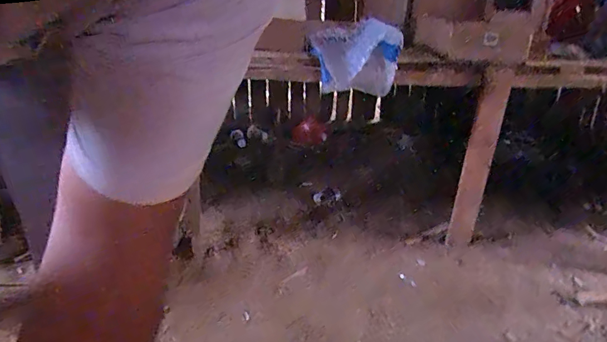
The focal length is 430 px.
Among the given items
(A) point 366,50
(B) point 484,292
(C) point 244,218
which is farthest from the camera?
(C) point 244,218

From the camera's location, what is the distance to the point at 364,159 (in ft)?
5.420

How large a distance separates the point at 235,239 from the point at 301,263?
0.766 ft

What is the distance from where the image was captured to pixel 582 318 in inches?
44.61

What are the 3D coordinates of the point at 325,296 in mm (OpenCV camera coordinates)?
(66, 373, 1280)

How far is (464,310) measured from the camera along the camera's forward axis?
4.156ft

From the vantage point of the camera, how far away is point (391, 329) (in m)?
1.155

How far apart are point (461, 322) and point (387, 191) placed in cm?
48.3

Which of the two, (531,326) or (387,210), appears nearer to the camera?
(531,326)

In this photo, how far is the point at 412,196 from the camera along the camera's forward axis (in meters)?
1.470

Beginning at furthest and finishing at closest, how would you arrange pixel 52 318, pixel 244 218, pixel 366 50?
pixel 244 218, pixel 366 50, pixel 52 318

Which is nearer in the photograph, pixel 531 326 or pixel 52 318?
pixel 52 318

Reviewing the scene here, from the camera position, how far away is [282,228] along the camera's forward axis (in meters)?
1.453

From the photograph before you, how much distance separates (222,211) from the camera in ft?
4.787

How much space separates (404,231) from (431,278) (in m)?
0.183

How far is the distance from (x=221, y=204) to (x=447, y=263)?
76.6 cm

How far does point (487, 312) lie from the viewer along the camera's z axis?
1229 millimetres

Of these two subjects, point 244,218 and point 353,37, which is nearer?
point 353,37

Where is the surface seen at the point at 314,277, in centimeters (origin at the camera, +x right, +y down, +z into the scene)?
(3.3, 32.8, 132.2)

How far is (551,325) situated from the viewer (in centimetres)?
112.4

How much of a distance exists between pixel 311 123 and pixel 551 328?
103.0cm

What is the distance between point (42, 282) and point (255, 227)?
43.71 inches

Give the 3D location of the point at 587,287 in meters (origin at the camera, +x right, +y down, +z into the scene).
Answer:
(0.828, 0.340, 1.253)
